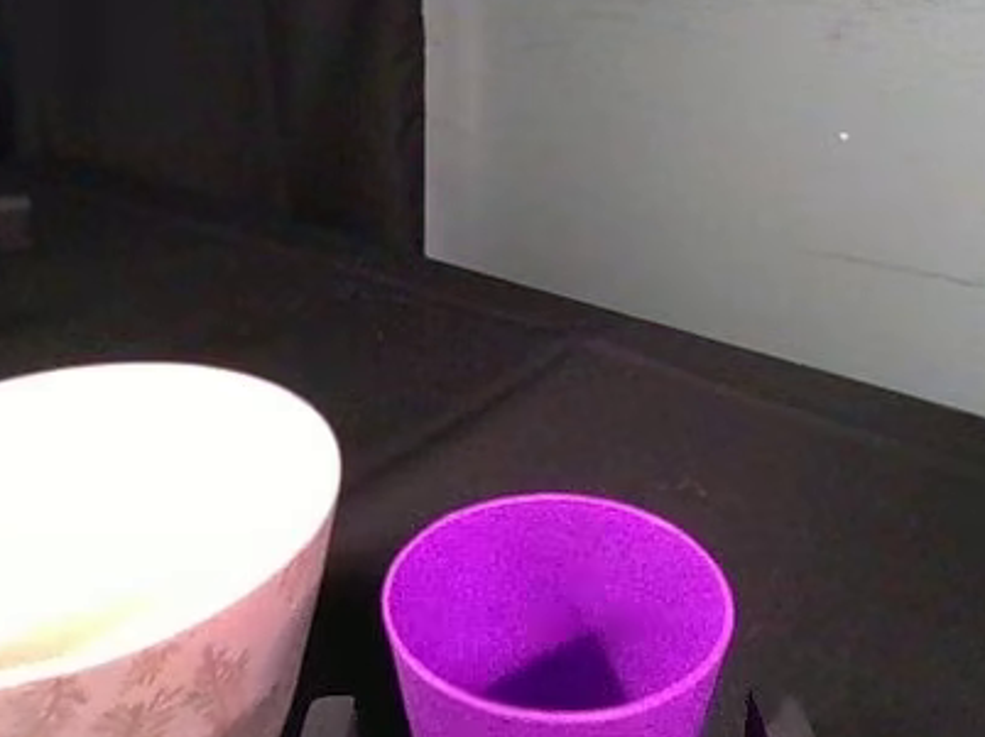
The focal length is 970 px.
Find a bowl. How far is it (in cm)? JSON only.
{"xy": [28, 598], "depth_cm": 27.0}
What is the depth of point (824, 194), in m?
0.714
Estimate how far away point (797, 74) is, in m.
0.695
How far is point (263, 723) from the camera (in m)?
0.219
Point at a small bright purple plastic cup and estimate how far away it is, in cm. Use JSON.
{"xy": [554, 623], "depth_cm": 21.3}
